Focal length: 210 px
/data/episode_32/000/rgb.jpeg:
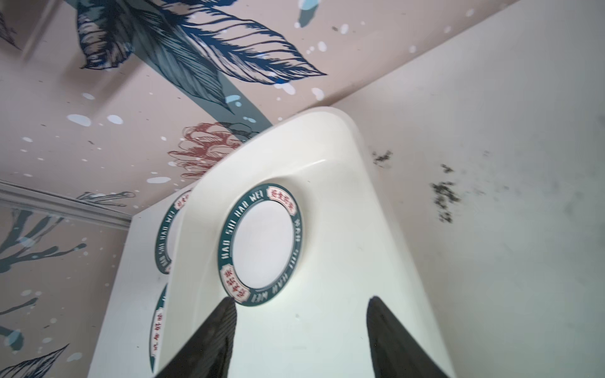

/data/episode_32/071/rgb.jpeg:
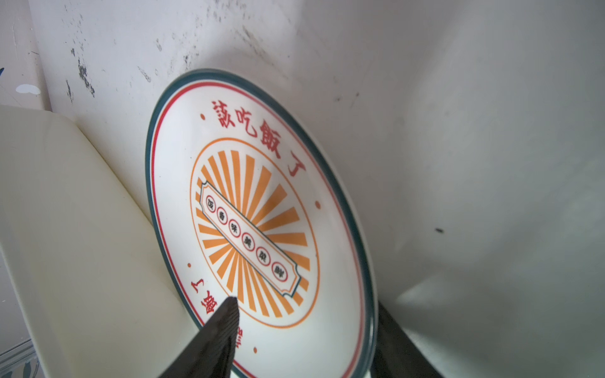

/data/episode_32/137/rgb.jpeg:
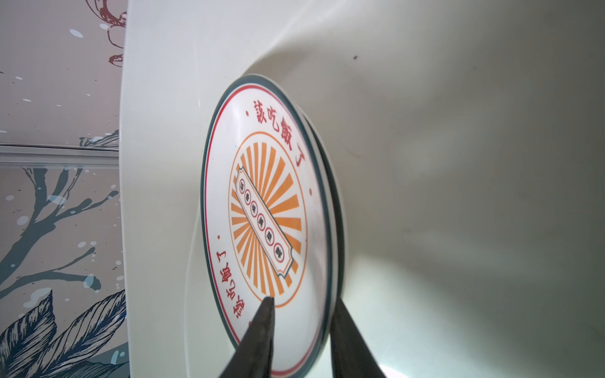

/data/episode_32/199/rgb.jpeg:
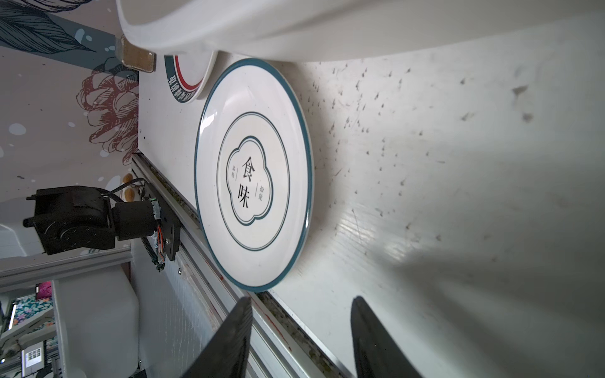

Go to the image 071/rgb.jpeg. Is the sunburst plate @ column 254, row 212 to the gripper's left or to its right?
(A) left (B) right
A
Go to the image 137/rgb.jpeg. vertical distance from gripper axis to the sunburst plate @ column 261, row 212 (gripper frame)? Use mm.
Up 4 mm
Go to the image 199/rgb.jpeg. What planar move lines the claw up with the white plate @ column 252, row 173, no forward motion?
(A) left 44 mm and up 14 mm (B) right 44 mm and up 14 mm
A
